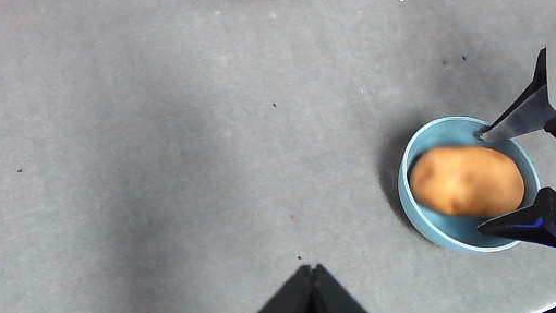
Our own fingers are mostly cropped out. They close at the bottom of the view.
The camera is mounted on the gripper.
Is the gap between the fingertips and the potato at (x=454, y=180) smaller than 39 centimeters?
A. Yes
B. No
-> A. Yes
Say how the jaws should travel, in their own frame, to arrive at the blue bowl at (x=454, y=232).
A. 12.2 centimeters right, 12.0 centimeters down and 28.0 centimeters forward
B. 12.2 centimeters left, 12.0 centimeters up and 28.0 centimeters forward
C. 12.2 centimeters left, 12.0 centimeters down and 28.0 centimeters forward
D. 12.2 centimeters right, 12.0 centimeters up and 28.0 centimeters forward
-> A. 12.2 centimeters right, 12.0 centimeters down and 28.0 centimeters forward
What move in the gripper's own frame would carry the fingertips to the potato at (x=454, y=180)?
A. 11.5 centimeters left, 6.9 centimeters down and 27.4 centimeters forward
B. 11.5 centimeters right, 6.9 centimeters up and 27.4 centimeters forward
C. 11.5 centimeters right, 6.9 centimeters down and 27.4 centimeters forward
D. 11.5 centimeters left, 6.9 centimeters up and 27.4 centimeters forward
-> C. 11.5 centimeters right, 6.9 centimeters down and 27.4 centimeters forward
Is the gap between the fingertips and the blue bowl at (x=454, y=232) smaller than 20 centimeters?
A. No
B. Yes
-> A. No
